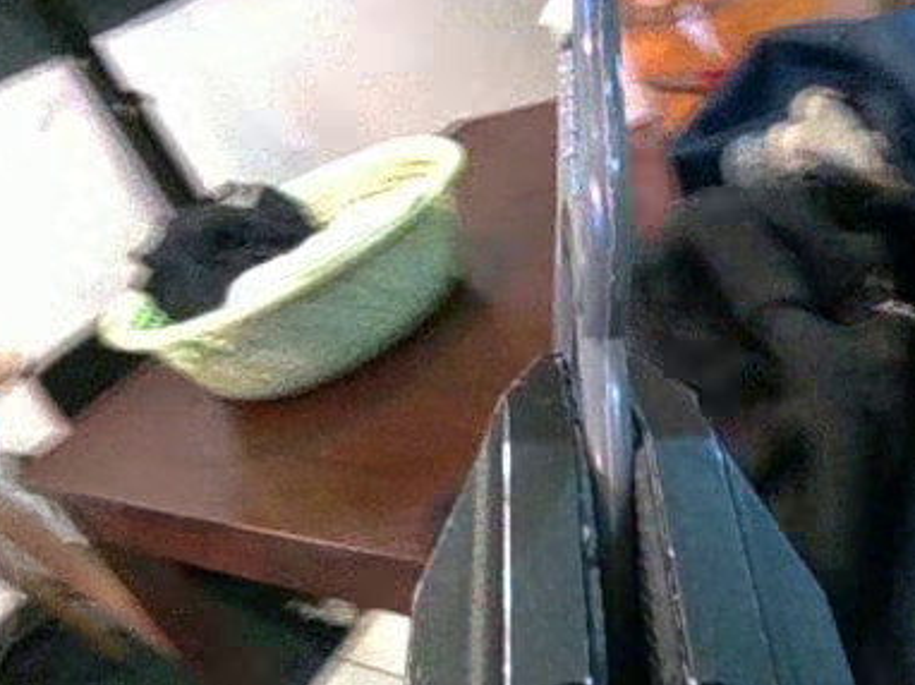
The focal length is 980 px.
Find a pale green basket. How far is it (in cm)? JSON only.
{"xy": [305, 317], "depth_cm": 62.7}
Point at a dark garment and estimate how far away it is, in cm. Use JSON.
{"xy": [209, 245], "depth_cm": 80.2}
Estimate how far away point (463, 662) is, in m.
0.069
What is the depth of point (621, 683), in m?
0.078
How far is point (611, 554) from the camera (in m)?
0.082
